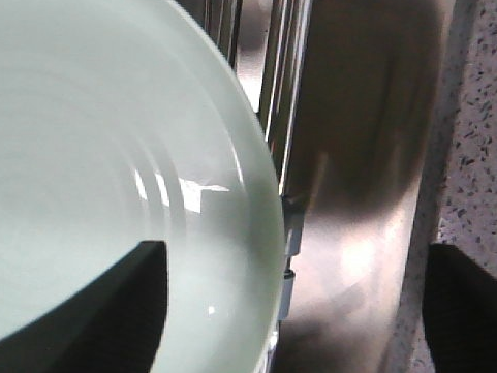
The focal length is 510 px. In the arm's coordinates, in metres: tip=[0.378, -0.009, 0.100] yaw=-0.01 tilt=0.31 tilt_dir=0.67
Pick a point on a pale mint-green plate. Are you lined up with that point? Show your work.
Pale mint-green plate: pixel (117, 137)
Spot straight below the gripper: (276, 243)
Error right in the image ≈ -0.046 m
Error up in the image ≈ 0.026 m
Image right, in the arm's axes = (cos(yaw), sin(yaw)) = (cos(-0.01), sin(-0.01)) = (1.000, -0.010)
Image up, in the arm's axes = (-sin(yaw), cos(yaw)) = (0.010, 1.000)
Move = error right * image right + error up * image up = -0.046 * (1.000, -0.010) + 0.026 * (0.010, 1.000) = (-0.046, 0.026) m
New position = tip + move = (0.378, -0.009) + (-0.046, 0.026) = (0.332, 0.017) m
Distance to move = sqrt((-0.046)^2 + 0.026^2) = 0.053 m
Lined up (within 0.02 m)? 0.053 >= 0.02, so no
